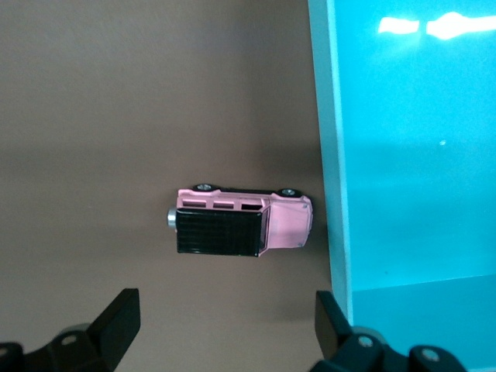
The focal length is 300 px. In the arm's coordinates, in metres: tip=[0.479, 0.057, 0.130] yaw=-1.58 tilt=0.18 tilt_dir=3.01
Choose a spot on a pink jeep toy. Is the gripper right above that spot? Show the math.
Pink jeep toy: at (215, 220)
Where the gripper would land: (238, 226)
Offset right in the image ~ -0.018 m
Offset up in the image ~ 0.006 m
Image right, in the arm's axes = (cos(yaw), sin(yaw)) = (cos(-1.58), sin(-1.58)) = (-0.009, -1.000)
Image up, in the arm's axes = (-sin(yaw), cos(yaw)) = (1.000, -0.009)
Move = offset right * image right + offset up * image up = -0.018 * (-0.009, -1.000) + 0.006 * (1.000, -0.009) = (0.006, 0.018) m
Target = tip + move = (0.479, 0.057) + (0.006, 0.018) = (0.485, 0.075) m
Distance to move = sqrt(0.006**2 + 0.018**2) = 0.019 m
Lined up (within 0.02 m)? 0.019 < 0.02, so yes
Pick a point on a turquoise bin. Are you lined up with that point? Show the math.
Turquoise bin: at (405, 67)
Where the gripper would land: (238, 226)
Offset right in the image ~ 0.146 m
Offset up in the image ~ 0.126 m
Image right, in the arm's axes = (cos(yaw), sin(yaw)) = (cos(-1.58), sin(-1.58)) = (-0.009, -1.000)
Image up, in the arm's axes = (-sin(yaw), cos(yaw)) = (1.000, -0.009)
Move = offset right * image right + offset up * image up = 0.146 * (-0.009, -1.000) + 0.126 * (1.000, -0.009) = (0.125, -0.147) m
Target = tip + move = (0.479, 0.057) + (0.125, -0.147) = (0.604, -0.090) m
Distance to move = sqrt(0.125**2 + (-0.147)**2) = 0.193 m
Lined up (within 0.02 m)? 0.193 >= 0.02, so no
